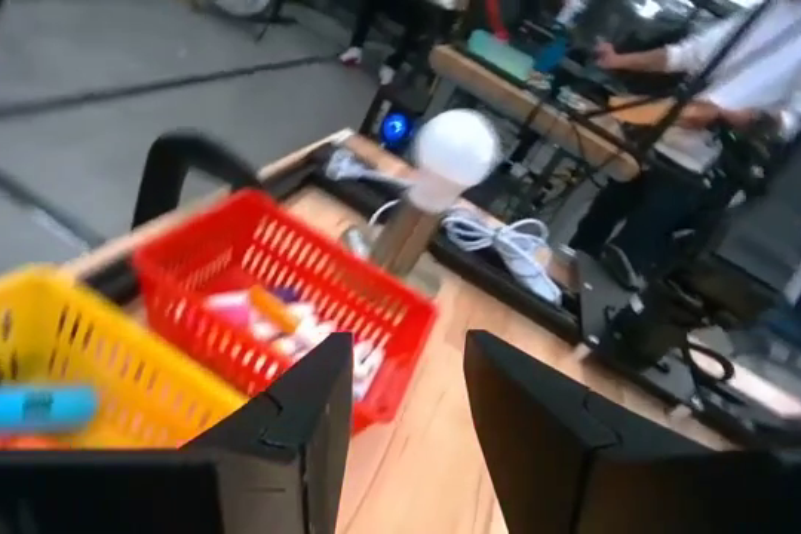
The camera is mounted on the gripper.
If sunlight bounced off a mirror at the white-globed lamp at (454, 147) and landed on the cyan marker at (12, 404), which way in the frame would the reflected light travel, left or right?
left
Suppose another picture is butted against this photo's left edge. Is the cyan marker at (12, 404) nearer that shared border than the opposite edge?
yes
